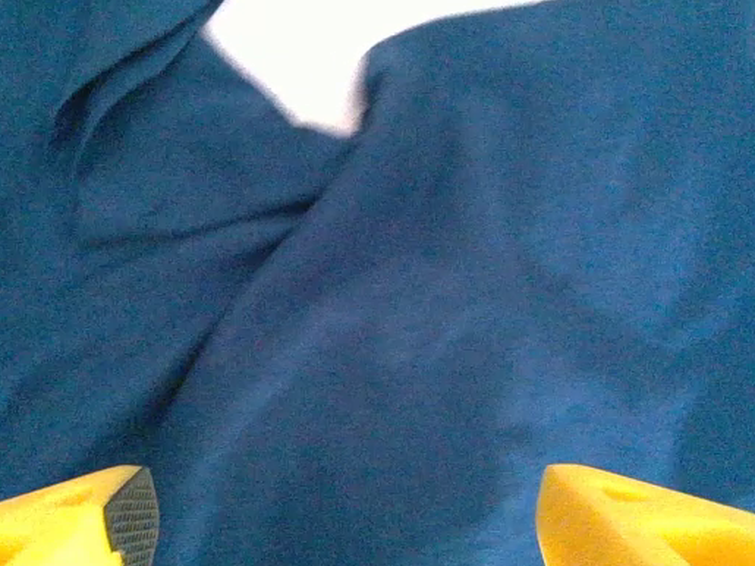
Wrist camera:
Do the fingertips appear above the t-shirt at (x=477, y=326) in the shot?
No.
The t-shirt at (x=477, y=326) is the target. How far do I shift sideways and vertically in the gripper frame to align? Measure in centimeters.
Go 6.1 cm to the right and 6.1 cm down.
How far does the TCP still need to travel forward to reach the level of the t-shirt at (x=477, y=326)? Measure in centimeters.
About 16.0 cm, forward only.
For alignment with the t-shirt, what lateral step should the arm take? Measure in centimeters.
Should be 6.1 cm to the right.
